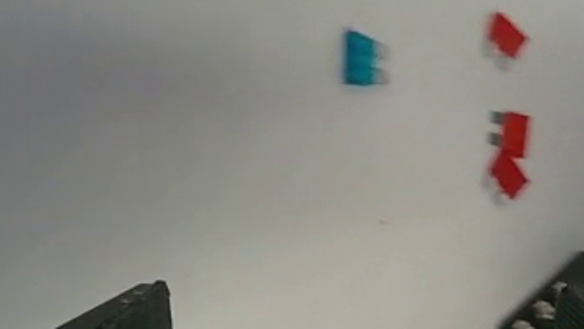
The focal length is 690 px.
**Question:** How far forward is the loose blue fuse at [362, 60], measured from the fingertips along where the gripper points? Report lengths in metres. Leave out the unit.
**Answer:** 0.117

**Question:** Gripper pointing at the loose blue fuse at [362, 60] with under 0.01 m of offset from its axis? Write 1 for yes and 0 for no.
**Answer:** 0

